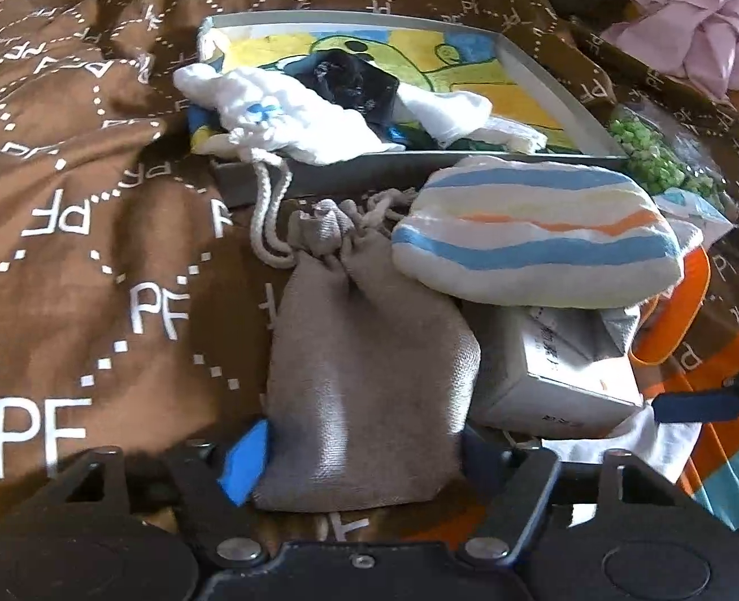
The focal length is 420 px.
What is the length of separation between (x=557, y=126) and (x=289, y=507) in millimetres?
434

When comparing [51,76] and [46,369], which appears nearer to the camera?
[46,369]

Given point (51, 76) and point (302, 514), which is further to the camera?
point (51, 76)

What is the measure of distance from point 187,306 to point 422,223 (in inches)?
4.15

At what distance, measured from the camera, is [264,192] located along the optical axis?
0.22 meters

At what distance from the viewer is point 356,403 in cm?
14.6

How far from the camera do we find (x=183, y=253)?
0.18 m

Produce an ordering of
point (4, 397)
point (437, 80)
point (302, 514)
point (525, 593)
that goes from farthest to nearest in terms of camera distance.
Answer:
point (437, 80), point (302, 514), point (4, 397), point (525, 593)

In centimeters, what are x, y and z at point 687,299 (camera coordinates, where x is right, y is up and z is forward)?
(20.2, 0.4, 21.3)

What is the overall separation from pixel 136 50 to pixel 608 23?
78.6 cm

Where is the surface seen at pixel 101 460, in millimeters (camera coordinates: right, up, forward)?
(-64, -37, 81)

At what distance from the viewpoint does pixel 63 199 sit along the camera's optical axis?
0.511 feet

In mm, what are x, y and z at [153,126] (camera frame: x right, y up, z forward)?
(-128, 106, 214)

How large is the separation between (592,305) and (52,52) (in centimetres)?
42.9

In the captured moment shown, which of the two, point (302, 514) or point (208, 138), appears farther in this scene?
point (208, 138)

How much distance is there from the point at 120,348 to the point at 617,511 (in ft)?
0.51

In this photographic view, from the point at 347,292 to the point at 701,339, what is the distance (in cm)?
28.3

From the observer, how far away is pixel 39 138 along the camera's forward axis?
160 mm

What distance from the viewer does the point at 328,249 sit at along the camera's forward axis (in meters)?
0.19

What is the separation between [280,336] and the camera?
0.16 meters

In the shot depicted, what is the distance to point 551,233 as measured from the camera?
5.97 inches

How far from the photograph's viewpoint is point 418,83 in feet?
1.25

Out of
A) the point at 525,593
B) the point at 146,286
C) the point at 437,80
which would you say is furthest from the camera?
the point at 437,80
